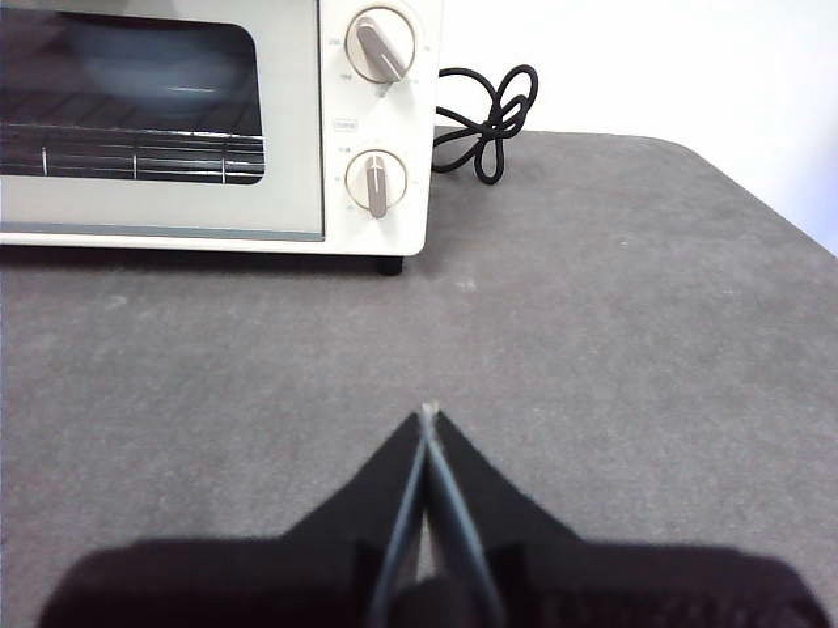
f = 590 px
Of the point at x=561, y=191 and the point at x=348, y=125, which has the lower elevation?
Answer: the point at x=561, y=191
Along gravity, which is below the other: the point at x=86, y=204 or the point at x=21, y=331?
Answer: the point at x=21, y=331
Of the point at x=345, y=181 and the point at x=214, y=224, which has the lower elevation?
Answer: the point at x=214, y=224
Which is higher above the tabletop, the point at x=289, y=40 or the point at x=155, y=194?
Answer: the point at x=289, y=40
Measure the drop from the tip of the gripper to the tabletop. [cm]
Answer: 11.7 cm
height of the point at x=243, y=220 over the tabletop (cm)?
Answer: 4.5 cm
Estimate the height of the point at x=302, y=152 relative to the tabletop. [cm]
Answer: 9.1 cm
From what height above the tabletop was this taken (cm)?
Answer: 21.3 cm
